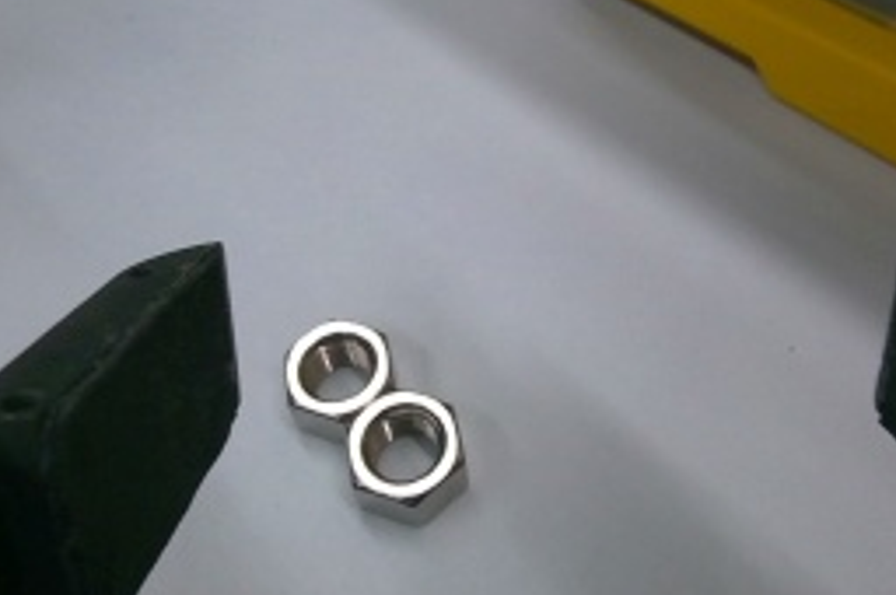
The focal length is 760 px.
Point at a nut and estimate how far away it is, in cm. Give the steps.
Pixel: (404, 414)
Opposite edges: (395, 392), (417, 523)
Size in the image = √((417 - 395)² + (523 - 392)²) = 133 px
Actual size ≈ 2.4 cm
Depth = focal length × actual size / size in the image = 760 × 2.4 / 133 = 13.7 cm
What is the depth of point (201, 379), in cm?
8.5
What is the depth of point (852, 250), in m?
0.174
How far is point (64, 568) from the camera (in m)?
0.060
